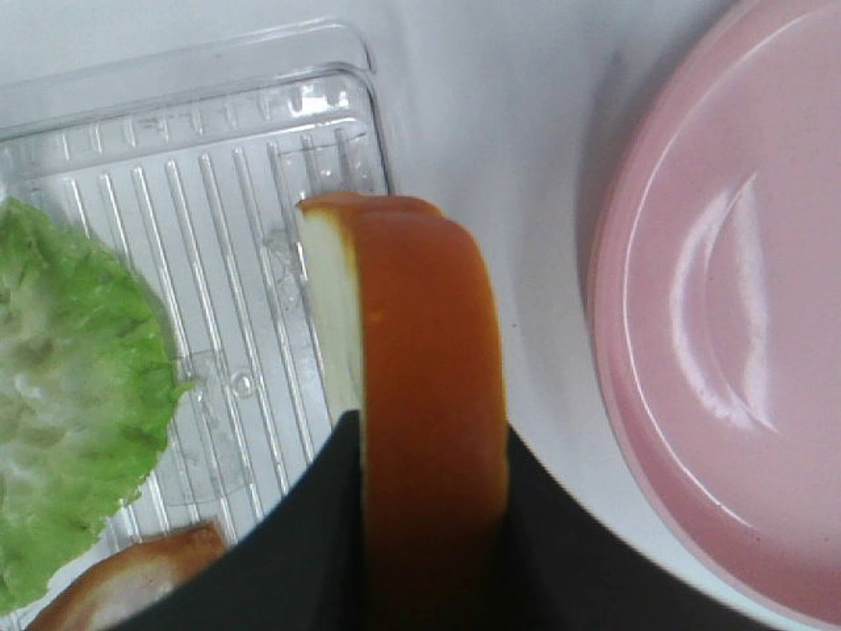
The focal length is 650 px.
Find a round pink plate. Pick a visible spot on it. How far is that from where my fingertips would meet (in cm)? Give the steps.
Where the fingertips would meet: pixel (417, 457), depth ≈ 12.1 cm
Round pink plate: pixel (716, 270), depth ≈ 20.7 cm
Ahead = object depth - fingertip depth = 20.7 - 12.1 = 8.6 cm
Right of the fingertips ≈ 9.5 cm
Down from the fingertips ≈ -3.7 cm
Straight-line distance = sqrt(ahead^2 + right^2 + down^2) = sqrt(8.6^2 + 9.5^2 + (-3.7)^2) = 13.3 cm
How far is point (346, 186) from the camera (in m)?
0.210
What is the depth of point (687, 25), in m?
0.202
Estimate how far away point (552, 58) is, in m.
0.204
